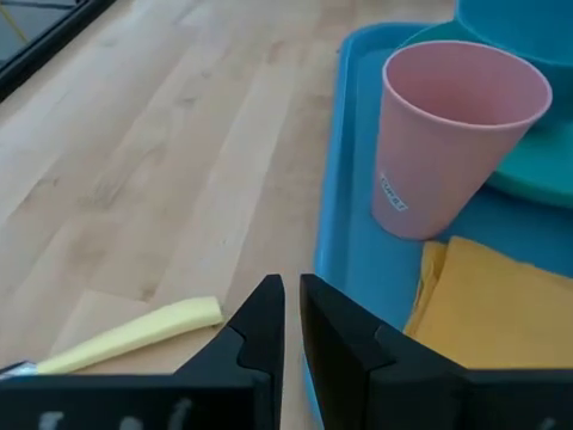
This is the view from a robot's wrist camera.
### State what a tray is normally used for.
Carrying and serving food or dishes.

### I want to know how far the surface at [345, 23] is from the pink cup @ [453, 136]. (in centimetres) Number only.
35.3

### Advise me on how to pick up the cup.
Grip it gently around its sides and keep it upright in case there is something in it.

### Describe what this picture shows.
Black gripper fingers are held over a wooden table with a pale yellow-handled item on the left and, on the right, a blue tray holding a pink cup, teal dishware and a folded orange-yellow cloth.

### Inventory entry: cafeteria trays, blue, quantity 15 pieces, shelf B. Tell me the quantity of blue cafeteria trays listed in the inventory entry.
The entry lists 15 pieces.

